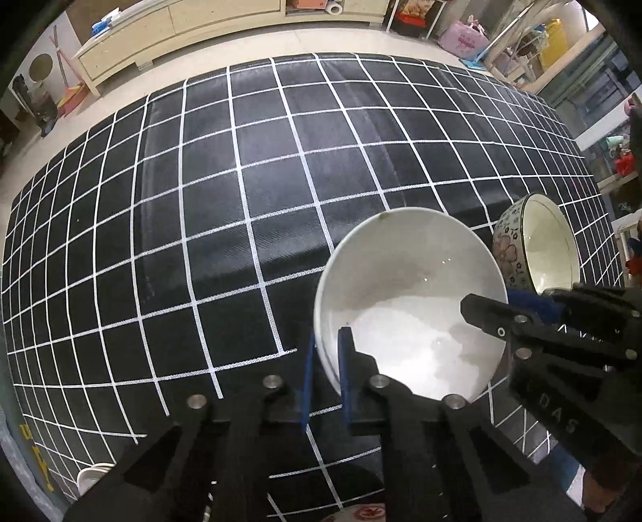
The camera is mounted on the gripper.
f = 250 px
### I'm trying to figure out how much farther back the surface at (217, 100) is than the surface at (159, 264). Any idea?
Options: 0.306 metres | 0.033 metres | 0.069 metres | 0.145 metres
0.033 metres

